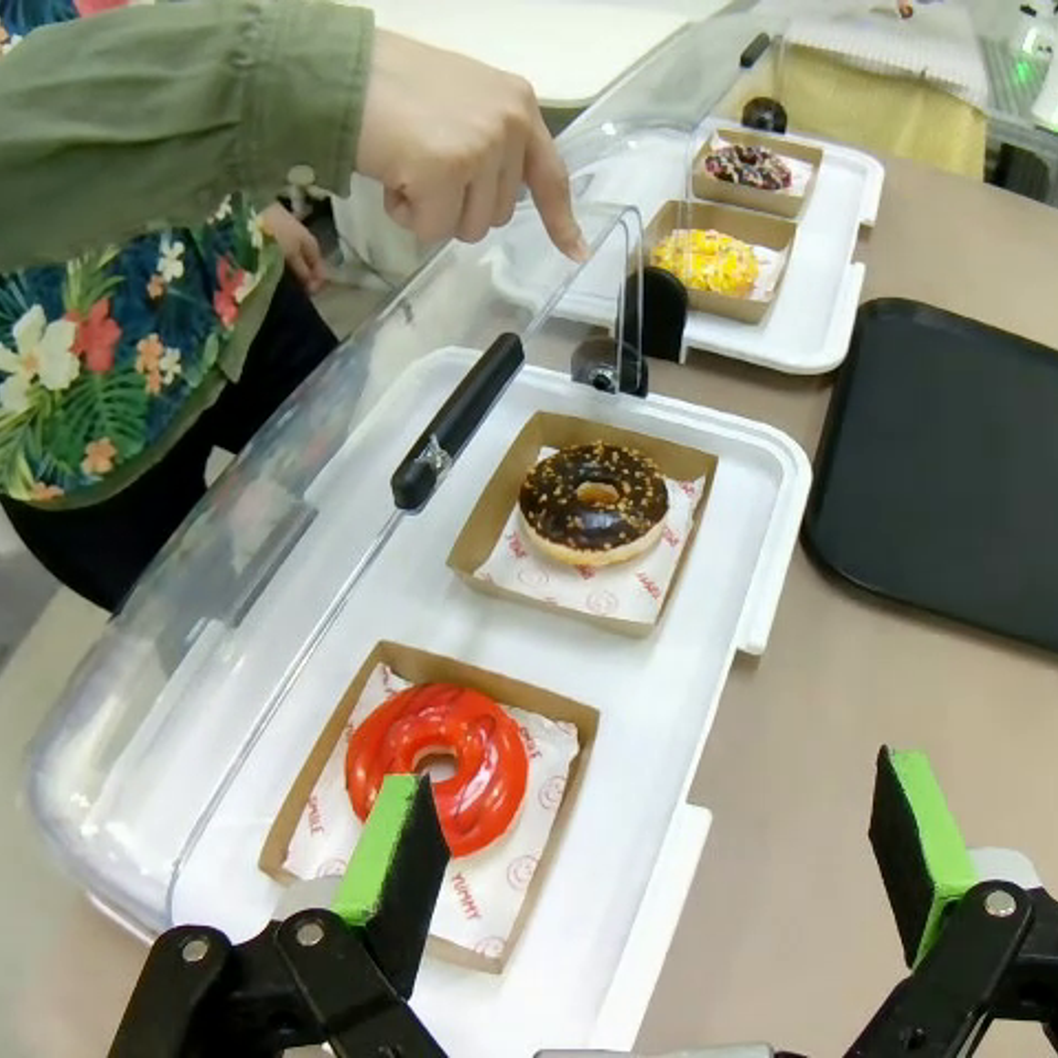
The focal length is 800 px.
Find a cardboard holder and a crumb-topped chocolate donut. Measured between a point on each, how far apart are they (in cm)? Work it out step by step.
Cardboard holder: at (547, 430), depth ~ 54.4 cm
Crumb-topped chocolate donut: at (591, 505), depth ~ 48.7 cm
Offset in the image plane ~ 6.2 cm
Depth offset = 54.4 - 48.7 = 5.7 cm
Total distance = sqrt(offset in the image plane**2 + depth offset**2) = sqrt(6.2**2 + 5.7**2) = 8.4 cm
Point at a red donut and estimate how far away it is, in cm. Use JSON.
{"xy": [426, 721], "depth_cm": 38.9}
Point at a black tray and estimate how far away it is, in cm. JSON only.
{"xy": [975, 501], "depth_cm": 54.1}
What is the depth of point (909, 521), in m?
0.53
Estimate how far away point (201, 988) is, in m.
0.08
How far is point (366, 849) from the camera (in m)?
0.12
